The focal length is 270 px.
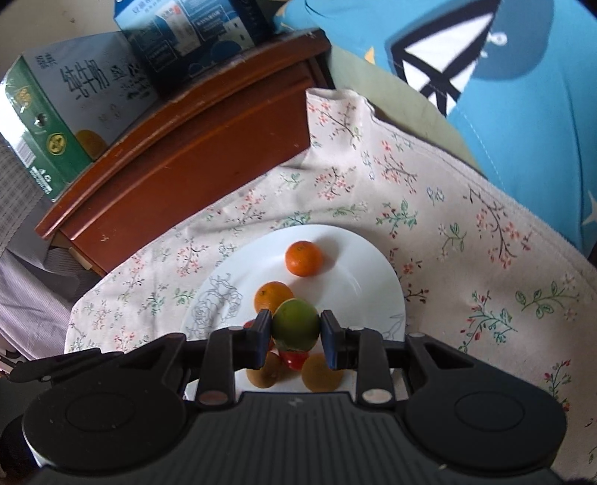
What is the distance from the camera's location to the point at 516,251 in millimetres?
121

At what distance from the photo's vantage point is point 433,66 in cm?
12.0

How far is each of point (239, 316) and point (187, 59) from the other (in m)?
0.476

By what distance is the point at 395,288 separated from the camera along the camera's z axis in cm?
19.4

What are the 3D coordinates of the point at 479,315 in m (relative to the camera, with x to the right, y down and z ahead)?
(0.132, 0.046, 0.162)

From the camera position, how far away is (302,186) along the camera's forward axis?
0.328m

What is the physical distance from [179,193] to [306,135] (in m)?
0.187

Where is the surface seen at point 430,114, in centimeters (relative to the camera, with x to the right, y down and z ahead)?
(9.0, -9.0, 15.2)

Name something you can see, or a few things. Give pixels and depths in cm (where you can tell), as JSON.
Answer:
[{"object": "green fruit", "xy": [296, 324], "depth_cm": 13.1}, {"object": "green carton", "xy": [49, 123]}, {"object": "blue carton", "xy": [194, 33], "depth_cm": 36.1}, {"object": "plate", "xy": [358, 269], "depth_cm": 22.5}]

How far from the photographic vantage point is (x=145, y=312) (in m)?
0.316

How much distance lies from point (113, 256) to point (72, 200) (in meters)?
0.126

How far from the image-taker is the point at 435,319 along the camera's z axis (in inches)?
7.08

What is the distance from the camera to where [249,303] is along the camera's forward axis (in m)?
0.256

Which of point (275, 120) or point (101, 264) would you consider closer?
point (275, 120)

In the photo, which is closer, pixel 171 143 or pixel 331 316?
pixel 331 316

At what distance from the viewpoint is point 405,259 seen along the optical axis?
0.223 meters

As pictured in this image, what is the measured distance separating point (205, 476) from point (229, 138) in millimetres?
340

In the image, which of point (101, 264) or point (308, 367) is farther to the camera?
point (101, 264)
